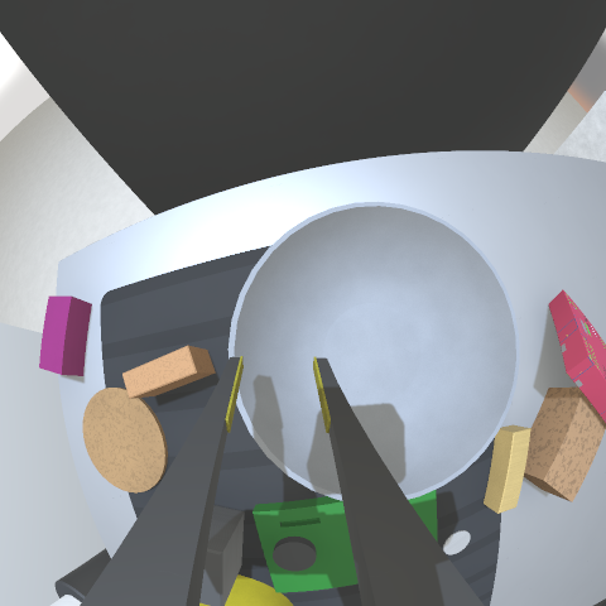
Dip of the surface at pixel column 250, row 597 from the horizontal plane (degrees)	90
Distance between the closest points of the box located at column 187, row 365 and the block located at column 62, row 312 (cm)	7.2
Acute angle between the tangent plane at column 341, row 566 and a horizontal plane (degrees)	0
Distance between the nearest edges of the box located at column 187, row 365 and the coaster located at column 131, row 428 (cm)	1.0
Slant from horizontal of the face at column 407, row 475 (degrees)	63
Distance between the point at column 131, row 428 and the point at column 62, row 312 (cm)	10.9
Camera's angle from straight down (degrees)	14
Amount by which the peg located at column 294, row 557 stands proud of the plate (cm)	0.7
